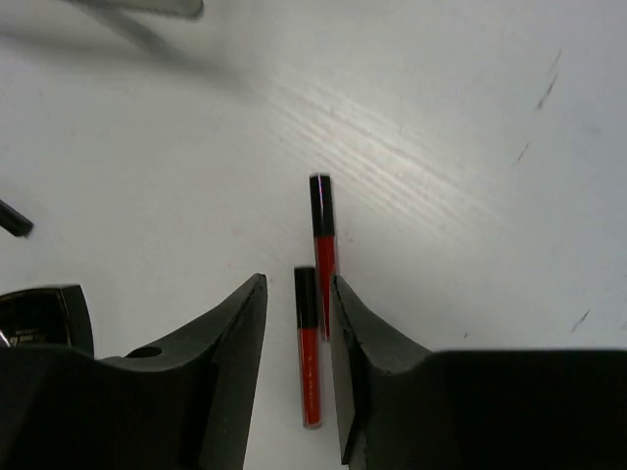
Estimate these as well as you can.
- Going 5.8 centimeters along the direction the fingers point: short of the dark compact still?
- no
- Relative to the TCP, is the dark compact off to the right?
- no
